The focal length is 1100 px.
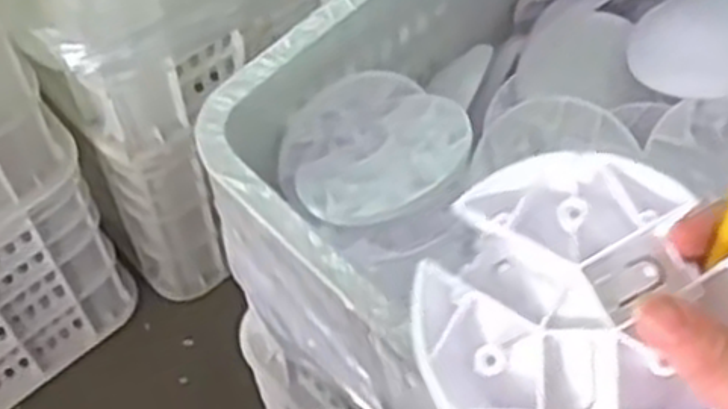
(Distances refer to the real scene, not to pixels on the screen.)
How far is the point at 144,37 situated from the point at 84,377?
0.475 metres

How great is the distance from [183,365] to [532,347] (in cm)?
81.8

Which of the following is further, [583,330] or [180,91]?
[180,91]

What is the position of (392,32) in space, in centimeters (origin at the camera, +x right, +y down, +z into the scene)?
(1.8, -10.8, 68.7)

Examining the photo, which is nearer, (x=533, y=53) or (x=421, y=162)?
(x=421, y=162)

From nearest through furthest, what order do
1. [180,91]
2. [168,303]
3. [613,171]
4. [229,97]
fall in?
[613,171]
[229,97]
[180,91]
[168,303]

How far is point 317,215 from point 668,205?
288mm

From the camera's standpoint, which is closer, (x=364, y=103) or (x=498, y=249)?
(x=498, y=249)

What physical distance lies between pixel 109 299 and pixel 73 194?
19.1 centimetres

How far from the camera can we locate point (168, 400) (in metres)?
1.132

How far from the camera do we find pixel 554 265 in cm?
37.2

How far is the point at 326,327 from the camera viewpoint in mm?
597

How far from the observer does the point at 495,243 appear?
0.389 m

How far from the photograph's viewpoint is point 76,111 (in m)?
0.923

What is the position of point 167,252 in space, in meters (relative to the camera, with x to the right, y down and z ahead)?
(-0.193, 0.047, 1.081)

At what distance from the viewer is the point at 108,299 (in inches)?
43.57

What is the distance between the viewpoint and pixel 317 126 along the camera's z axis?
26.36 inches

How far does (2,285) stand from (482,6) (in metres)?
0.499

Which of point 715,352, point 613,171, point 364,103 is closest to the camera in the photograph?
point 715,352

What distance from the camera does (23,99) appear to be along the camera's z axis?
0.824 m

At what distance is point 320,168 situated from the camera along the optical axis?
66.6 cm

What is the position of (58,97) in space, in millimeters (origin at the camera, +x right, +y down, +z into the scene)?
(-253, -89, 912)

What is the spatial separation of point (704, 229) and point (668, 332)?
0.046m
